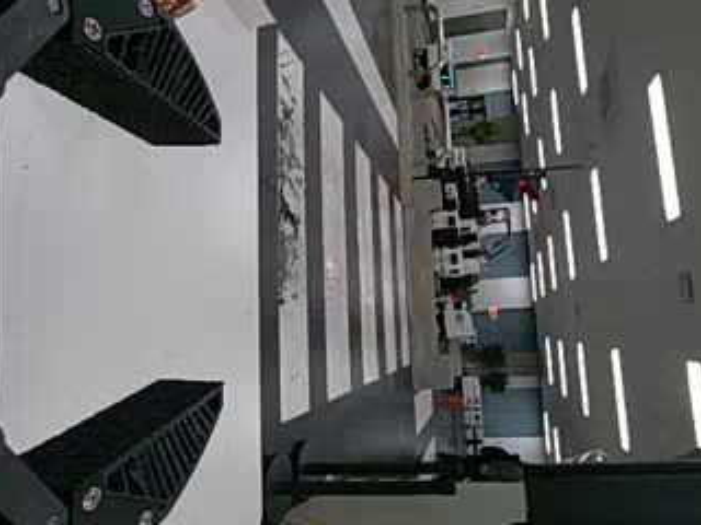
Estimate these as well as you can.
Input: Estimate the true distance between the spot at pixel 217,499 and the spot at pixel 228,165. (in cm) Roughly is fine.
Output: 44 centimeters.
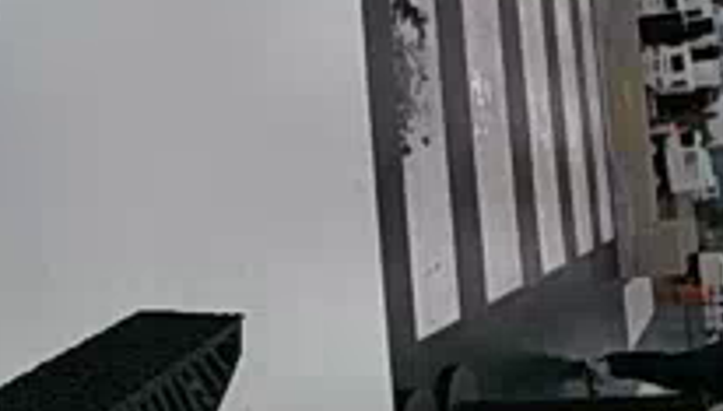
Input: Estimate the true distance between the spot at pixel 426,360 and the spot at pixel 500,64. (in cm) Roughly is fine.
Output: 164 centimeters.
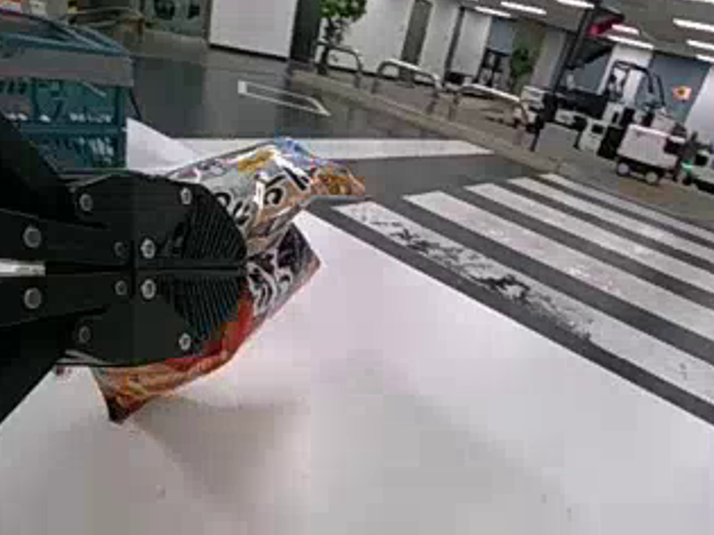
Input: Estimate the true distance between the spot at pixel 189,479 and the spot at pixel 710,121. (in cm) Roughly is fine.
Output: 1296 centimeters.
